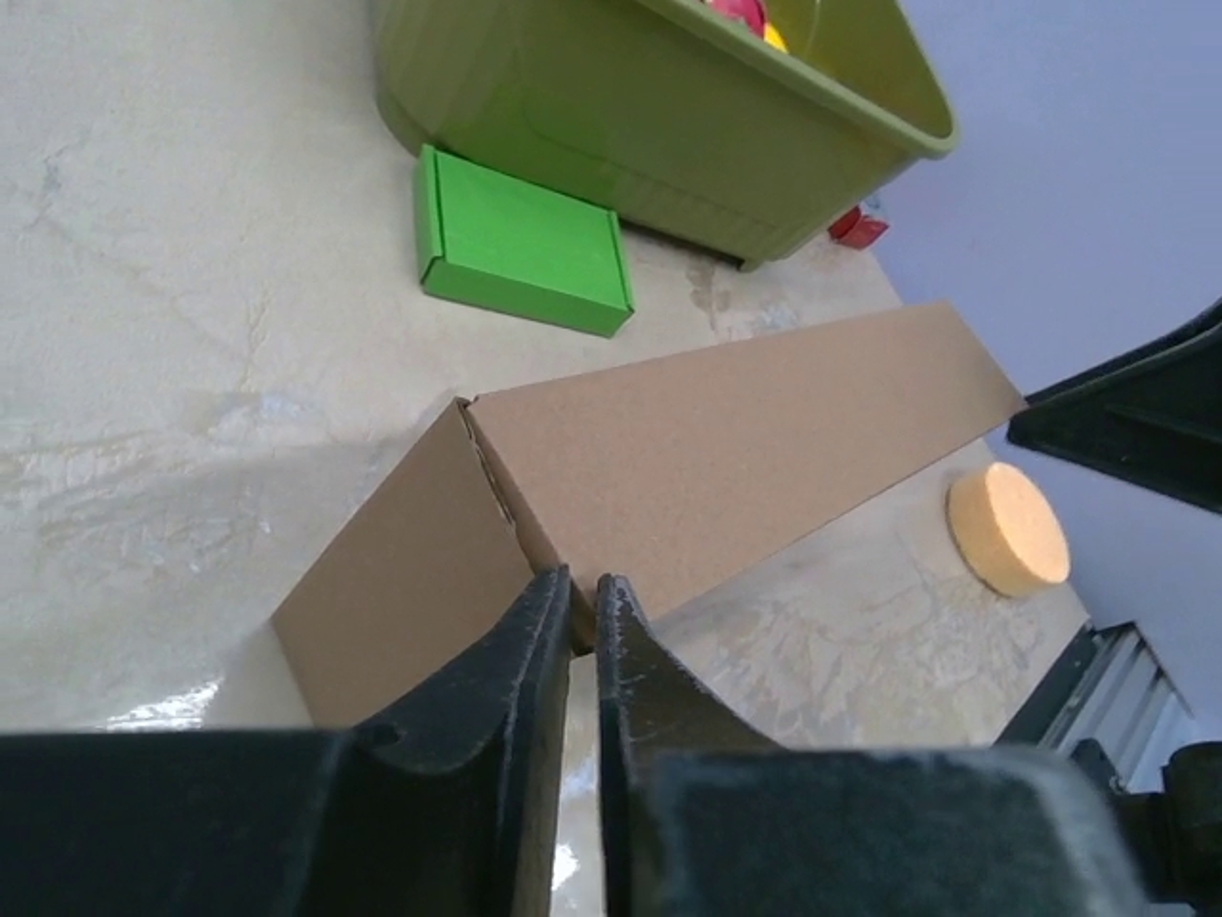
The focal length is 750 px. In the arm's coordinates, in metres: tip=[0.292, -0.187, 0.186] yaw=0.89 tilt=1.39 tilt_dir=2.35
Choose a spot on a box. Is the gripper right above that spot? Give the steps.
Box: pixel (707, 449)
Going straight down, the gripper lands at: (573, 593)
Offset right in the image ≈ 0.038 m
Offset up in the image ≈ 0.046 m
Image right, in the arm's axes = (cos(yaw), sin(yaw)) = (cos(0.89), sin(0.89)) = (0.629, 0.777)
Image up, in the arm's axes = (-sin(yaw), cos(yaw)) = (-0.777, 0.629)
Move = offset right × image right + offset up × image up = 0.038 × (0.629, 0.777) + 0.046 × (-0.777, 0.629) = (-0.012, 0.058) m
Target = tip + move = (0.292, -0.187) + (-0.012, 0.058) = (0.280, -0.129) m
Distance to move = √((-0.012)² + 0.058²) = 0.059 m
Lined up (within 0.02 m)? 0.059 ≥ 0.02, so no
